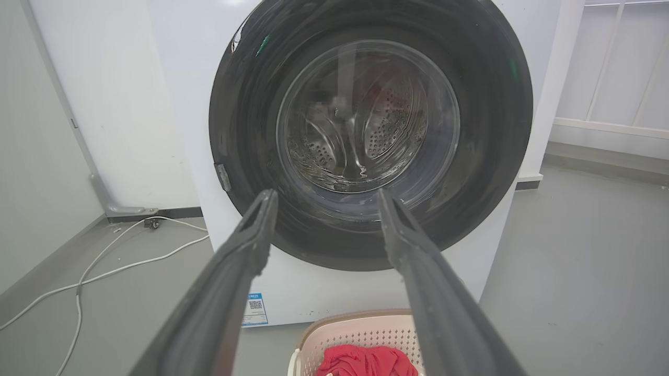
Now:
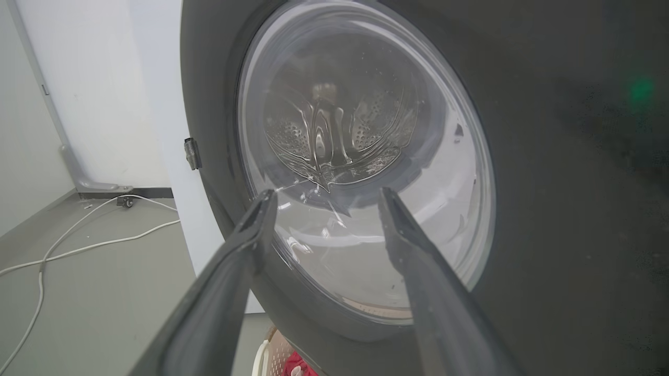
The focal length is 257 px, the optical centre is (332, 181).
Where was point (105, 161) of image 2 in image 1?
[132, 186]
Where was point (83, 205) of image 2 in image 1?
[113, 229]
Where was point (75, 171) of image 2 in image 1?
[104, 197]
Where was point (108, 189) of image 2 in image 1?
[136, 212]
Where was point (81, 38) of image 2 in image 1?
[105, 73]
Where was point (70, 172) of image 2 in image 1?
[99, 198]
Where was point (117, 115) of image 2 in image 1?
[141, 142]
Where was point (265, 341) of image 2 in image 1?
[297, 350]
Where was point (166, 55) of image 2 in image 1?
[193, 86]
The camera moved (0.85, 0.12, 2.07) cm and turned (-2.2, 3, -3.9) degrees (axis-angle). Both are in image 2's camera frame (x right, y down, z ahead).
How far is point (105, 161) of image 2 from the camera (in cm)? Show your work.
Match in image 1: (132, 186)
Lens distortion: too large to triangulate
Depth ≈ 101.0 cm
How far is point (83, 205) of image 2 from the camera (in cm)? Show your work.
Match in image 1: (113, 229)
Lens distortion: too large to triangulate
Depth ≈ 103.9 cm
